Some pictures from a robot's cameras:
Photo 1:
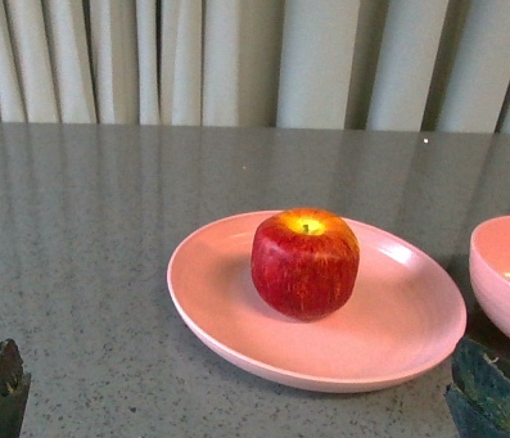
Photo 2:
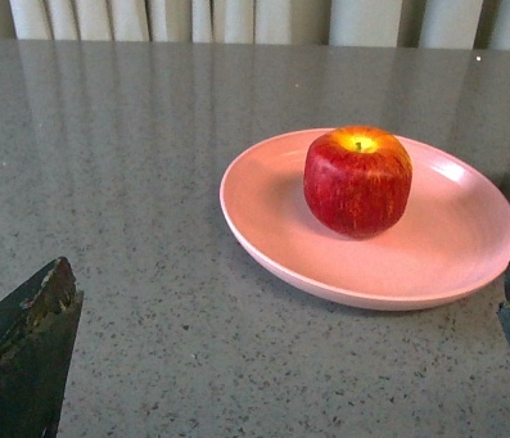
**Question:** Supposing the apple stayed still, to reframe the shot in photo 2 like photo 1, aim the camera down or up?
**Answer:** up

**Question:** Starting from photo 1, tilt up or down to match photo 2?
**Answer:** down

